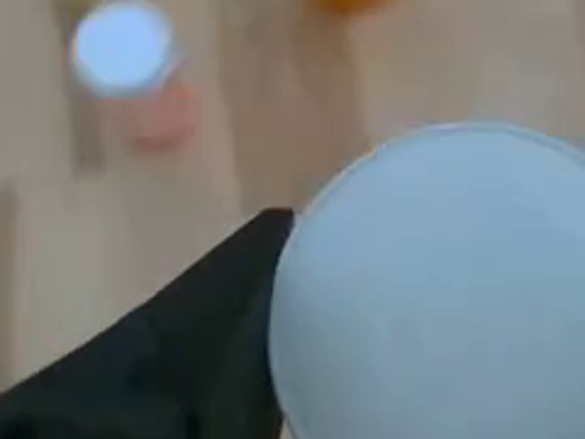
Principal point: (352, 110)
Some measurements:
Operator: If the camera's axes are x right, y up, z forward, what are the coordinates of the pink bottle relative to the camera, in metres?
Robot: (-0.064, 0.018, 0.213)
